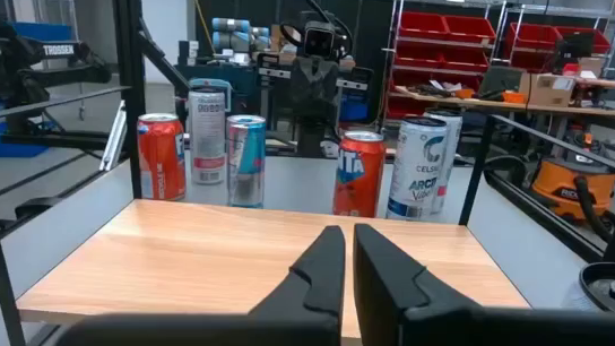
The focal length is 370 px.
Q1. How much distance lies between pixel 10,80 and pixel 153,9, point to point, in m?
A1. 4.60 m

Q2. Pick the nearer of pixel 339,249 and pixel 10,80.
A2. Pixel 339,249

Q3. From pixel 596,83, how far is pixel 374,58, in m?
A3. 2.24 m

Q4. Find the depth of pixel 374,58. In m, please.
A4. 4.44 m

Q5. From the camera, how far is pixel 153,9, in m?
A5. 4.66 m

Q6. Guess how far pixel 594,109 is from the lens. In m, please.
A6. 2.84 m

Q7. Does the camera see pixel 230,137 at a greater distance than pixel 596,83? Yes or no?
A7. No

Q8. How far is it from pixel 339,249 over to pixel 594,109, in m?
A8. 3.58 m

